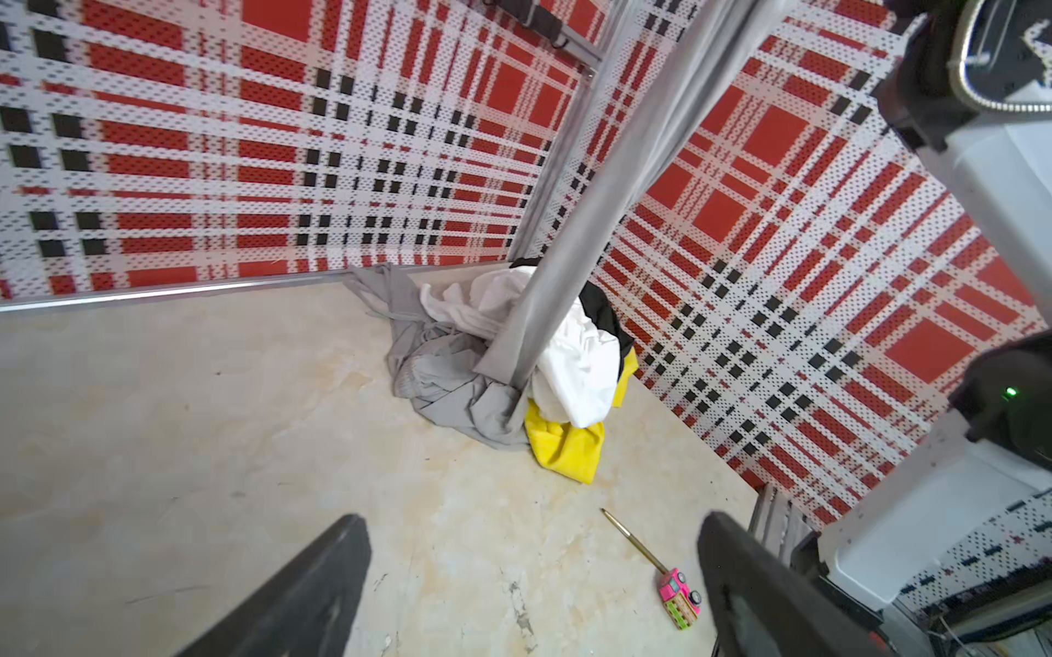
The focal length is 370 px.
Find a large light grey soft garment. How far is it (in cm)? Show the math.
Pixel: (433, 359)
Edge pixels: (405, 397), (462, 332)
Apparent size = √((462 − 405)² + (397 − 332)²) = 86 px
Physical size ≈ 12.0 cm
Distance = focal length × physical size / apparent size = 370 × 12.0 / 86 = 51.6 cm
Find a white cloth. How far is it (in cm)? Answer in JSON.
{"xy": [575, 377], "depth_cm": 49.2}
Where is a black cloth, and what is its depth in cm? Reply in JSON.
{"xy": [597, 302], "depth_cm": 64.6}
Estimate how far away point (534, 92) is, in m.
0.71
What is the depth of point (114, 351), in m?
0.39
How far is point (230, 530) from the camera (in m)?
0.32
